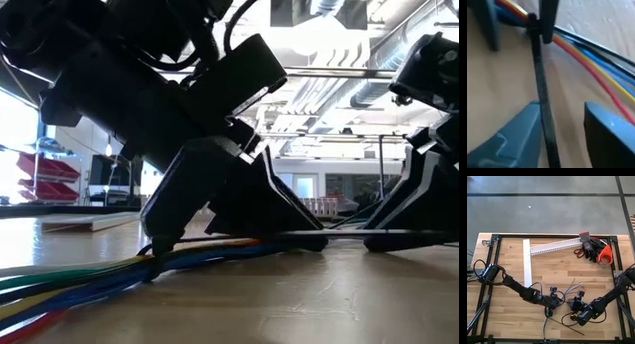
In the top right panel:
Q1. please estimate depth for pixel 501,120
Report lengths in centimetres.
A1. about 10.5 cm

Q2. please estimate depth for the black ziptie @ 541,80
Report lengths in centimetres.
A2. about 11.9 cm

Q3. please estimate depth for pixel 507,120
Report lengths in centimetres.
A3. about 10.6 cm

